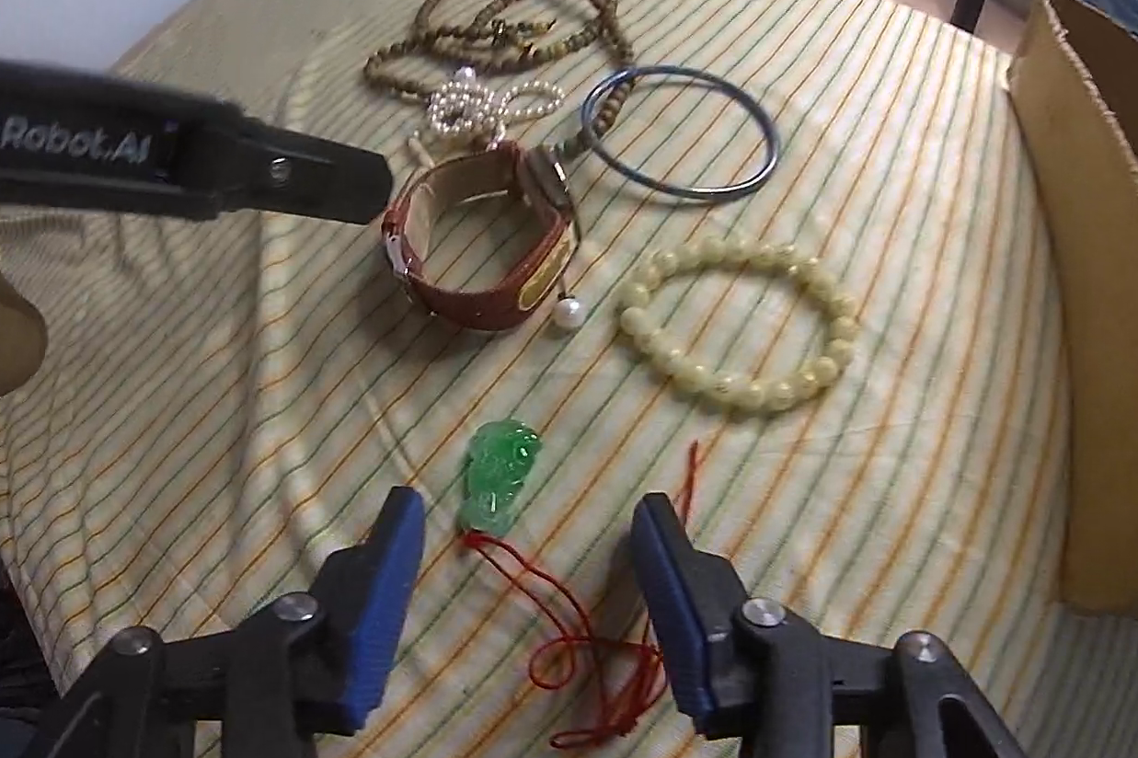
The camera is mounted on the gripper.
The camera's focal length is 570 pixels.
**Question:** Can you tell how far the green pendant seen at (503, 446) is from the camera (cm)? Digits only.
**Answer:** 14.2

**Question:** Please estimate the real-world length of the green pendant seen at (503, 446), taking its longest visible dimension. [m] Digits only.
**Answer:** 0.029

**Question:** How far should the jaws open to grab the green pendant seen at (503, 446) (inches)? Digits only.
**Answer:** 0.6

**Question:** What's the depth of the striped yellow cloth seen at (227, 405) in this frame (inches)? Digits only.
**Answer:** 6.5

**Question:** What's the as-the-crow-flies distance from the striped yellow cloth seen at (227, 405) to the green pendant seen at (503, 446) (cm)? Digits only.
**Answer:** 9.4

